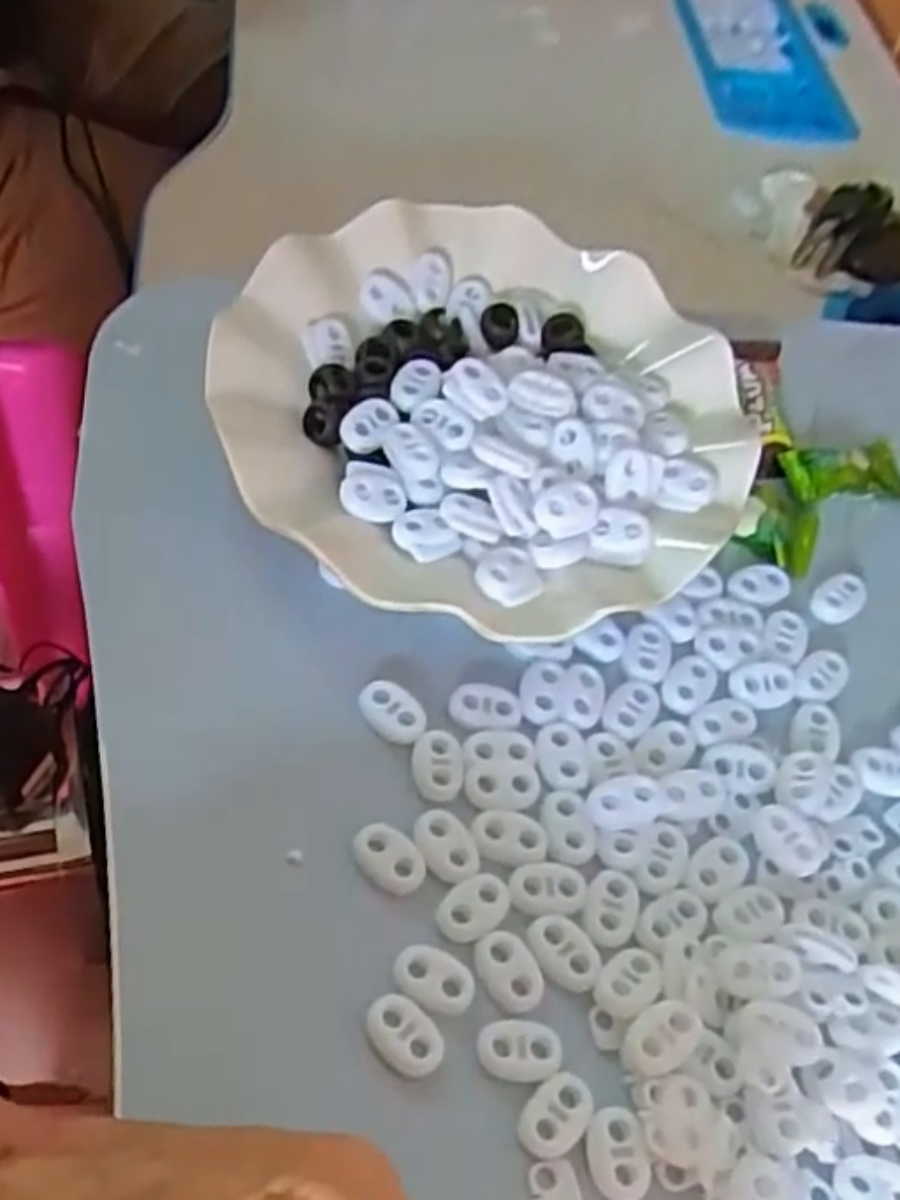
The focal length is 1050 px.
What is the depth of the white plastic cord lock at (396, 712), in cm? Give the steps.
Endpoints: (365, 685), (418, 739)
True span ≈ 2.2 cm
Span in the image = √((418 − 365)² + (739 − 685)²) = 76 px
Distance = focal length × true span / span in the image = 1050 × 2.2 / 76 = 30.4 cm
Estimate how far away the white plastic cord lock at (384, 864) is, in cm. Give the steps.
Endpoints: (358, 832), (420, 886)
True span ≈ 2.3 cm
Span in the image = √((420 − 358)² + (886 − 832)²) = 82 px
Distance = focal length × true span / span in the image = 1050 × 2.3 / 82 = 29.5 cm
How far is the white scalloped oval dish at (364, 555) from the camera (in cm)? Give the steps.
Endpoints: (216, 436), (759, 436)
True span ≈ 18.4 cm
Span in the image = 759 − 216 = 543 px
Distance = focal length × true span / span in the image = 1050 × 18.4 / 543 = 35.6 cm
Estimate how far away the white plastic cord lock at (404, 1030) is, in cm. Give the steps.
Endpoints: (371, 1004), (436, 1068)
True span ≈ 2.3 cm
Span in the image = √((436 − 371)² + (1068 − 1004)²) = 91 px
Distance = focal length × true span / span in the image = 1050 × 2.3 / 91 = 26.5 cm
